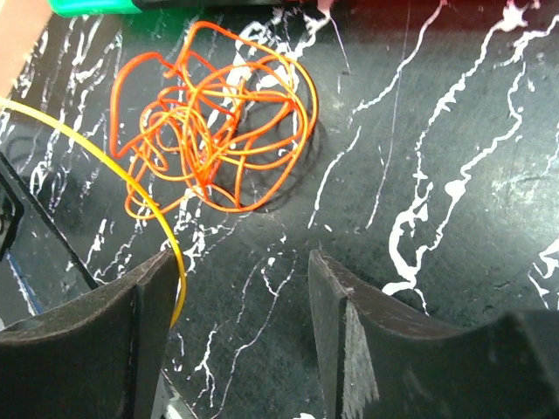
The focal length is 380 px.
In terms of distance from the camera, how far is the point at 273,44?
0.215 m

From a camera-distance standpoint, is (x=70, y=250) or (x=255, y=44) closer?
(x=255, y=44)

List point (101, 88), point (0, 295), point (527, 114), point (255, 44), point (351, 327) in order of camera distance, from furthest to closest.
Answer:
point (0, 295) > point (101, 88) > point (255, 44) > point (527, 114) > point (351, 327)

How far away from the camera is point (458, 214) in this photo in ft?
0.500

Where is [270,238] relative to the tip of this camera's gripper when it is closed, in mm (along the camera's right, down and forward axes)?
(10, -4, 52)

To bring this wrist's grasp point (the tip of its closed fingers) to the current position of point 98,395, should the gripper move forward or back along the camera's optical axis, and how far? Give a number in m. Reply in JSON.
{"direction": "back", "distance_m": 0.075}

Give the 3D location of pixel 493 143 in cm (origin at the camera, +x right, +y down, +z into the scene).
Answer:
(8.2, -2.5, 14.9)

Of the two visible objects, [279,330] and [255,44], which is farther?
[255,44]

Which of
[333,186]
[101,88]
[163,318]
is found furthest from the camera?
[101,88]

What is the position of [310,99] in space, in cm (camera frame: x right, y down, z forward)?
(1.6, -5.7, 19.7)

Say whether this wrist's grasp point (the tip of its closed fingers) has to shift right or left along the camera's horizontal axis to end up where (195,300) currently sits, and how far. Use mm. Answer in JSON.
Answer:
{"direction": "left", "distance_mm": 35}

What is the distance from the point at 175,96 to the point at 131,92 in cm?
5.6

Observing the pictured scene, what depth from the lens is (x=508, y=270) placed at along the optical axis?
0.462 ft

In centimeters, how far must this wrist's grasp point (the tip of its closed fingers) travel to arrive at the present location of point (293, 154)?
7.0

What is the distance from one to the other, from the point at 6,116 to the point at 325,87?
42.1 centimetres

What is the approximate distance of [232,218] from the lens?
21.6 cm

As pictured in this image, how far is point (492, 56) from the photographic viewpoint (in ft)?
0.502

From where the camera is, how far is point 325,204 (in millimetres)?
185

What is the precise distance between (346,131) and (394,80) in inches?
1.20

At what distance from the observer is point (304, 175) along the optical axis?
0.193 m

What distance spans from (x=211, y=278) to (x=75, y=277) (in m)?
0.157

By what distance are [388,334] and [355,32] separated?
16.7 cm

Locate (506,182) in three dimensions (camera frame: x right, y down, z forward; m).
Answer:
(0.085, -0.010, 0.145)

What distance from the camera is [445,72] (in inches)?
6.39

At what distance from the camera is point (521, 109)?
0.477 feet

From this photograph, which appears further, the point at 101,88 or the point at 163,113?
the point at 101,88

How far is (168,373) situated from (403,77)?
211mm
